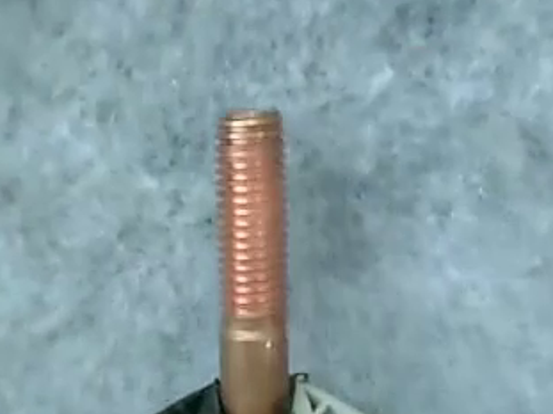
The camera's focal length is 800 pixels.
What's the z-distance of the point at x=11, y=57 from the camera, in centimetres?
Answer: About 12.4 centimetres
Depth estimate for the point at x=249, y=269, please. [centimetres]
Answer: About 11.1 centimetres
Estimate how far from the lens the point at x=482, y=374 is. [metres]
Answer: About 0.129 metres
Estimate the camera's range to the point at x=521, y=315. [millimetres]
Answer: About 127 millimetres
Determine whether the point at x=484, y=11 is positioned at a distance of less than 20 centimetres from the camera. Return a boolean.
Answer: True
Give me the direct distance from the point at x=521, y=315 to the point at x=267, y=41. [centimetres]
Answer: About 5.8 centimetres
